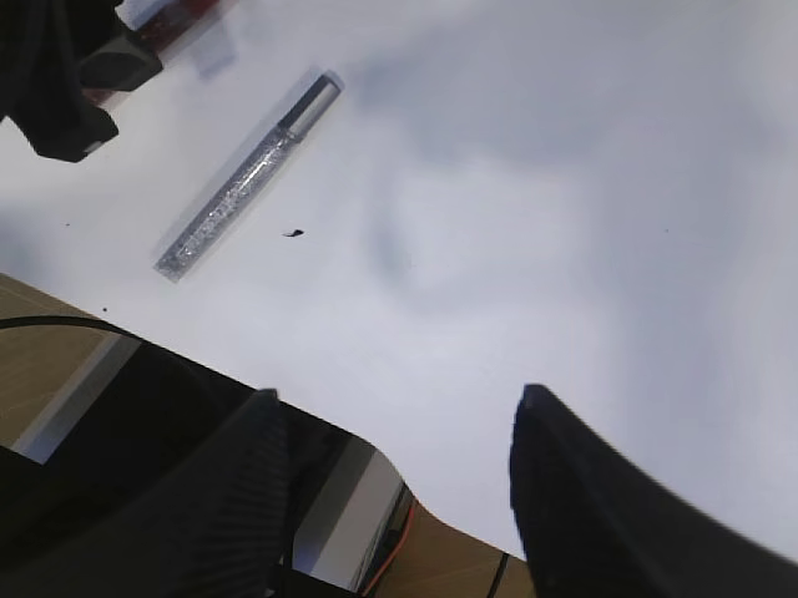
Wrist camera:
Input: How much left-right adjustment before the fingers are lined up with the silver glitter colored glue stick?
a. right: 6 cm
b. left: 6 cm
Output: b.
Input: If the end effector travels 30 cm straight along where it's pointed, does it stop short of the silver glitter colored glue stick?
a. Yes
b. No
Output: b.
